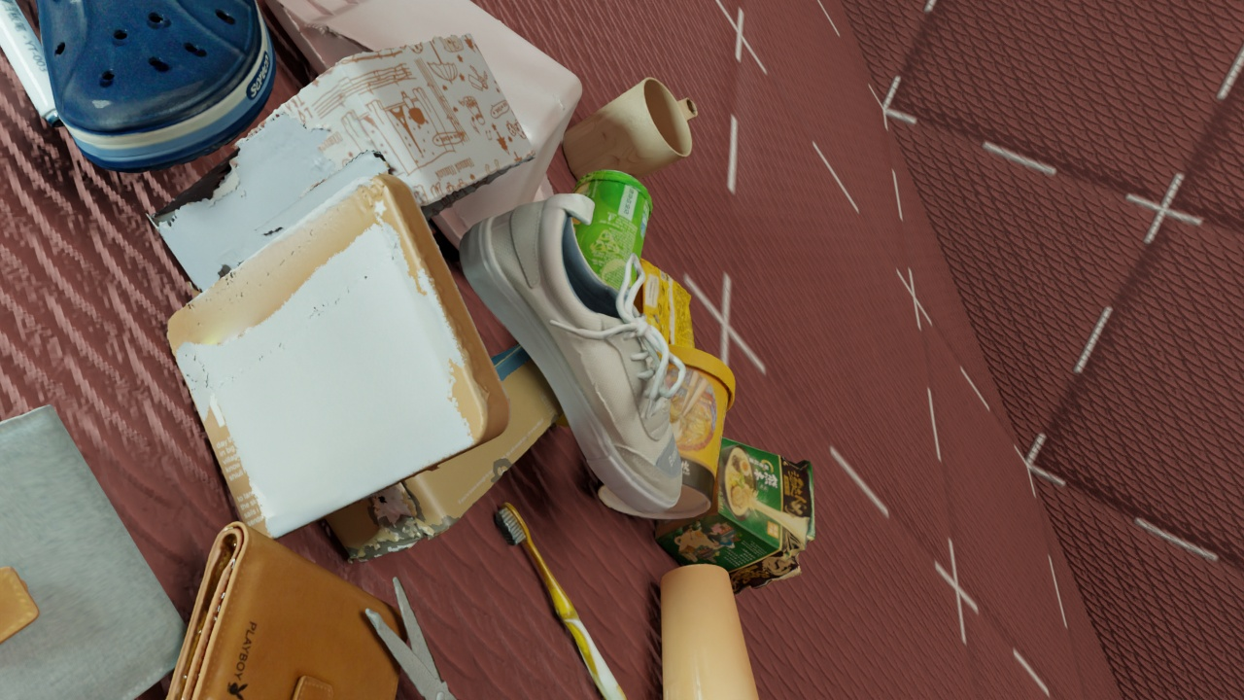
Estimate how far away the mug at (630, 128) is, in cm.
90.9
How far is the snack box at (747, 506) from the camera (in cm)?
80.4
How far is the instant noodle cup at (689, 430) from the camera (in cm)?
74.4
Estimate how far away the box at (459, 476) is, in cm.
55.8
